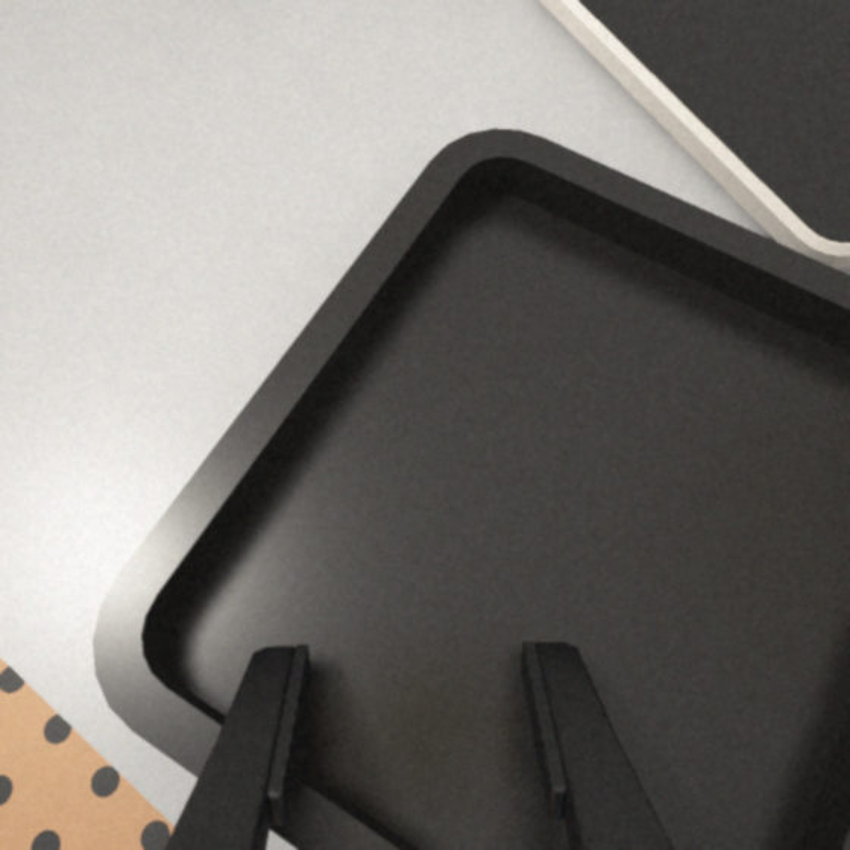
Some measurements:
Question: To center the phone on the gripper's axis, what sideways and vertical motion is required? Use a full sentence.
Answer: To aim the arm at the phone, jog it 7.4cm to the right and 7.9cm up.

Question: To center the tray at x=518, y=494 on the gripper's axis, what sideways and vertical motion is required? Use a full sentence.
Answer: The sideways and vertical offset from the gripper's axis to the tray is 1.9cm to the right and 1.5cm up.

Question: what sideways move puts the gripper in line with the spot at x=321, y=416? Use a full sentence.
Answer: To line the gripper up with the spot at x=321, y=416, it needs to move 1.8cm to the left.

